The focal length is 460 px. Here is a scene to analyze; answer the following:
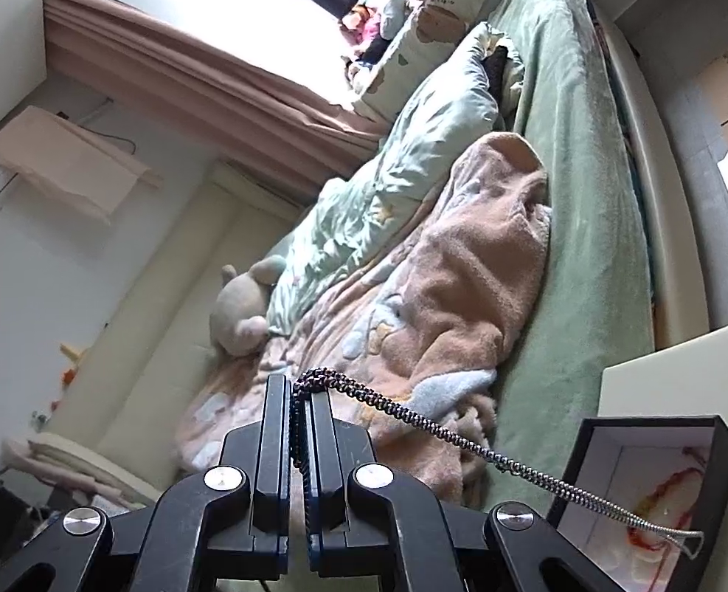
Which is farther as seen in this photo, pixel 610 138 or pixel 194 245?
pixel 194 245

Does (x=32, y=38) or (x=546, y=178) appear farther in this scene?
(x=32, y=38)

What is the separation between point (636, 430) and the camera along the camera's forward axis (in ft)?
0.805

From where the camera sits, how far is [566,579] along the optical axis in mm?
57

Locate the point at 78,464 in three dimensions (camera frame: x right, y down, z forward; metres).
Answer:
(-1.214, 0.768, 1.607)

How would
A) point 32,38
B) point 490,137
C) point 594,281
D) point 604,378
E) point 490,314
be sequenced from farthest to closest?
point 32,38 > point 490,137 > point 490,314 > point 594,281 > point 604,378

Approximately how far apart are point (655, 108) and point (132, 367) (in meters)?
2.289

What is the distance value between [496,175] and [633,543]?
51.0 cm

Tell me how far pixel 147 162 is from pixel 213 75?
2.653 feet

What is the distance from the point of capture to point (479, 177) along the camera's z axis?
24.92 inches

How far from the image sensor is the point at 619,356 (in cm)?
38.3

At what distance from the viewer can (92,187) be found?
6.713 feet

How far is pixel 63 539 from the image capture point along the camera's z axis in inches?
2.07

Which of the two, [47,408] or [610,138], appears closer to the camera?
[610,138]

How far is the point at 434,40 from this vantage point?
1.559 metres

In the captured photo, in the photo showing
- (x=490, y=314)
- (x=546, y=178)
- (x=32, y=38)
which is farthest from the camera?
(x=32, y=38)

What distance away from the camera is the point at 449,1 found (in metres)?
1.407

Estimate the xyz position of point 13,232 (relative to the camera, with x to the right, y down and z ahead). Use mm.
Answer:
(-1879, -332, 1910)

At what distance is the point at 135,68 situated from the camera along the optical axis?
1931 millimetres

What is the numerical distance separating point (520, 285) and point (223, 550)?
0.477 meters

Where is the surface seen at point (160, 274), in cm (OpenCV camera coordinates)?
(-106.8, -10.9, 222.7)

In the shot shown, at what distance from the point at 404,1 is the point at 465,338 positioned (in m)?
2.098

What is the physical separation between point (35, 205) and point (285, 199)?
1.468 meters
